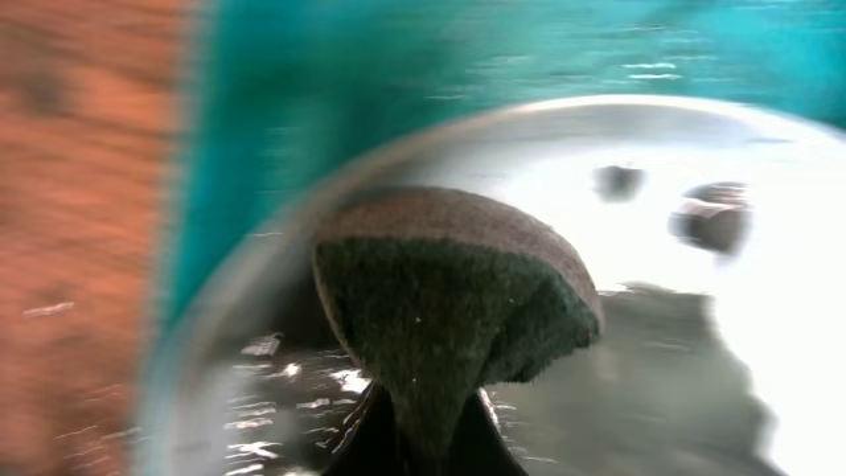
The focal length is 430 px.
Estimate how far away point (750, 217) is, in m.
0.090
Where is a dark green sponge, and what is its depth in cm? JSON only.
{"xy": [459, 296], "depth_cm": 7.1}
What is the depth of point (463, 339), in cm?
7.0
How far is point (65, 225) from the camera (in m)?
0.098
